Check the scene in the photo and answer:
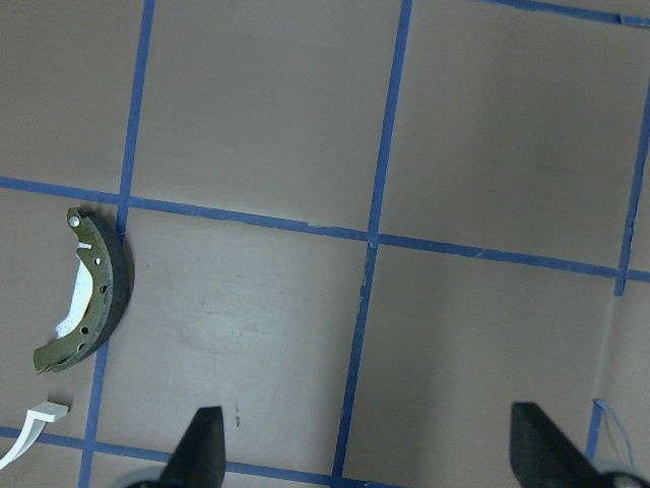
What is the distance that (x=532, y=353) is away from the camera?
452mm

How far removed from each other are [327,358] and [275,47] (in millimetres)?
300

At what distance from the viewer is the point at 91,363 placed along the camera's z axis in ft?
1.481

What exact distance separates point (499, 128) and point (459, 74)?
0.208ft

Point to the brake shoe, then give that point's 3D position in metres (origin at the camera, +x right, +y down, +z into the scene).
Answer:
(85,296), at (-0.225, 0.047, 0.439)

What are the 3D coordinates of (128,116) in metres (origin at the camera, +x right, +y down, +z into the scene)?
(-0.189, -0.123, 0.447)

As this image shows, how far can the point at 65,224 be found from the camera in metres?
0.448

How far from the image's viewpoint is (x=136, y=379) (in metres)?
0.452

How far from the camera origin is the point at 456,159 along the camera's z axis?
1.471 ft

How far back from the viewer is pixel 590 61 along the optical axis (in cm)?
44.7

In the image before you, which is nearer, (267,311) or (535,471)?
(535,471)

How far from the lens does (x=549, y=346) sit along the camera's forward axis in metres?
0.452

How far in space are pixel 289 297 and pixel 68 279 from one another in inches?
8.35

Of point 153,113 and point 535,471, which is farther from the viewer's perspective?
point 153,113

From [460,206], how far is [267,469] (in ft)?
1.025

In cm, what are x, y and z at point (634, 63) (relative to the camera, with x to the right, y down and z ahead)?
(29.2, -17.4, 44.7)

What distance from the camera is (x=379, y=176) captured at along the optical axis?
449 millimetres
